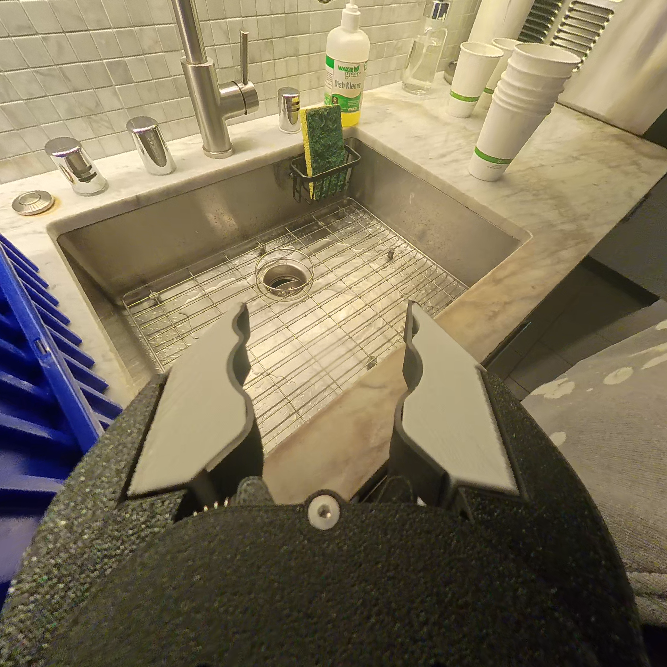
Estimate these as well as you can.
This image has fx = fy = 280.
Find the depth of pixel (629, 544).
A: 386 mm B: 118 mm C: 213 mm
B
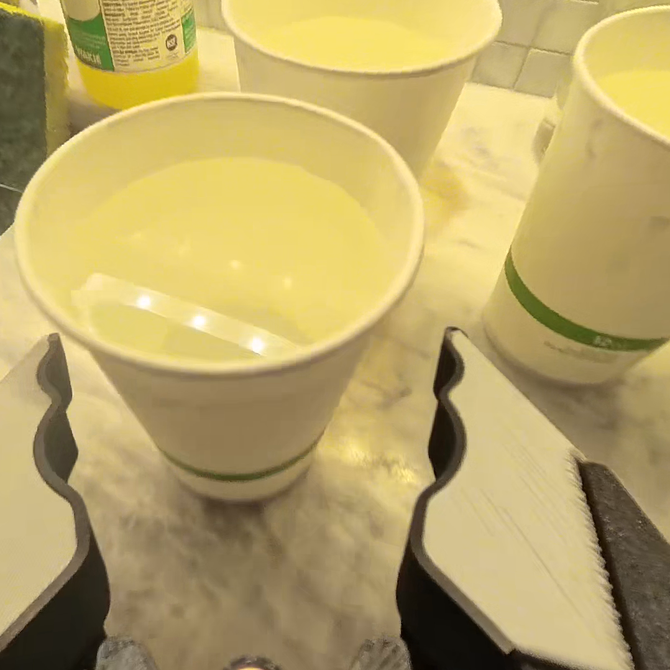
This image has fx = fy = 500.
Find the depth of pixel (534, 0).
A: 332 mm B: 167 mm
A
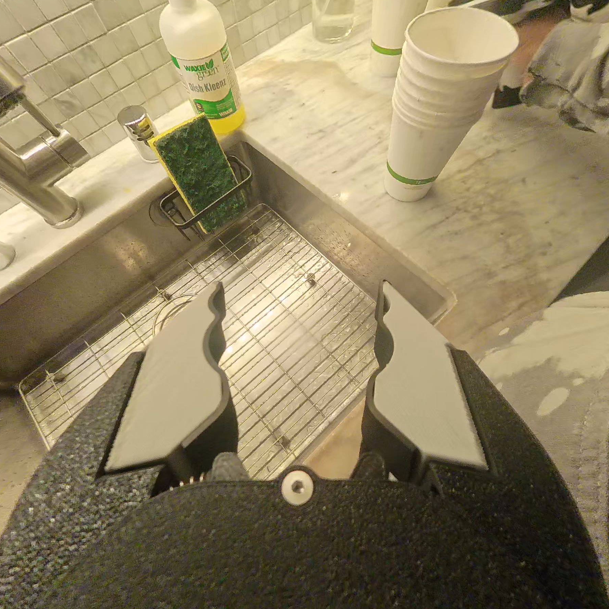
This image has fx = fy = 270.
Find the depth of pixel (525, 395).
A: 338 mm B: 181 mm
B
